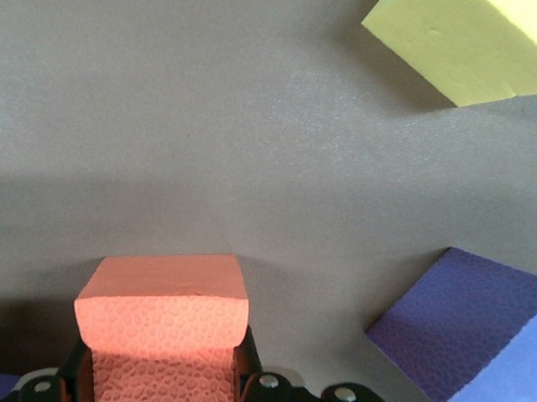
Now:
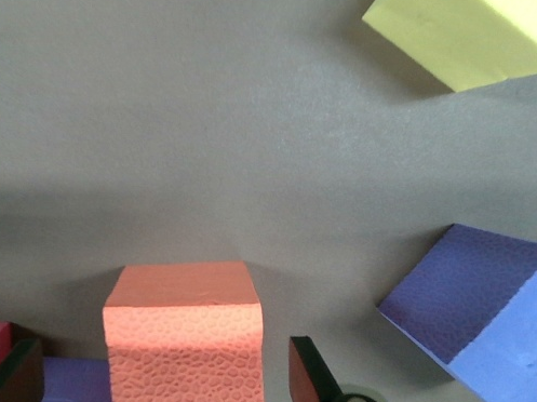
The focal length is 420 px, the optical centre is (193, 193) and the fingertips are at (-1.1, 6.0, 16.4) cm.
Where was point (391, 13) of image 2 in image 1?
[394, 19]
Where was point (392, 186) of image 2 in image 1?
[387, 204]
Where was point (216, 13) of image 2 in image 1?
[204, 11]
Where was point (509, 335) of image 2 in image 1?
[508, 378]
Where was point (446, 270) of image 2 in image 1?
[441, 299]
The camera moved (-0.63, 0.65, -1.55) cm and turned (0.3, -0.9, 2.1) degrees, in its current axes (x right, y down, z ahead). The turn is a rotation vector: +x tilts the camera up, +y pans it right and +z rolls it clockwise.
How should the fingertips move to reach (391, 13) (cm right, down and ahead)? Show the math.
In image 1: (394, 19)
Lens distortion: small
With the camera's turn undone = (394, 19) rotated by (-0.3, 0.9, -2.1) degrees = (395, 13)
Parallax in x = 395 - 391 = 4 px, too small to triangulate
Depth ~ 18.4 cm
Right of the camera ~ 8.8 cm
Down from the camera ~ -8.0 cm
From the fingertips = (right, down, depth) - fingertips = (8.8, -8.0, 18.4) - (-1.1, 6.0, 16.4) = (9.9, -14.0, 2.0) cm
Between the fingers? no
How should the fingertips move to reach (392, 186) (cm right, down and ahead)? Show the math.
In image 1: (387, 204)
Lens distortion: small
With the camera's turn undone = (387, 204) rotated by (-0.3, 0.9, -2.1) degrees = (395, 199)
Parallax in y = 199 - 186 = 13 px
Pixels from centre = 199 - 193 = 6 px
Depth = (focal length * move down - pixels from centre * move ahead) / parallax = (420 * 0.65 - 6 * (-1.55)) / 13 = (273 - (-9.3)) / 13 = 282.3 / 13 = 21.7 cm
Right of the camera = (x - centre x) * depth / focal length = (392 - 193) * 21.7 / 420 = 10.3 cm
Down from the camera = (y - centre y) * depth / focal length = (186 - 193) * 21.7 / 420 = -0.4 cm
From the fingertips = (right, down, depth) - fingertips = (10.3, -0.4, 21.7) - (-1.1, 6.0, 16.4) = (11.4, -6.4, 5.3) cm
Between the fingers? no
